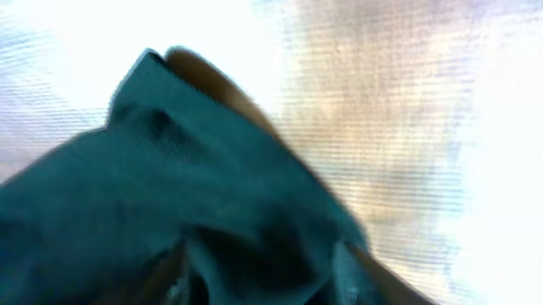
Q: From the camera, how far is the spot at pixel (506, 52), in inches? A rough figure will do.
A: About 3 in.
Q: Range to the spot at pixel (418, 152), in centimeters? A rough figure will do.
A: It's about 8 cm away.
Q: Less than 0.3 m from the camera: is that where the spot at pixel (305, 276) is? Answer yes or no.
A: Yes
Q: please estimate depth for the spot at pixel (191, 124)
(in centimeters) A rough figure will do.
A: It's roughly 10 cm from the lens.
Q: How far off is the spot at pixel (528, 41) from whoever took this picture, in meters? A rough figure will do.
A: About 0.07 m.
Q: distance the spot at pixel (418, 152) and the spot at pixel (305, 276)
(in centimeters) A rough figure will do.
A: Just about 7 cm.
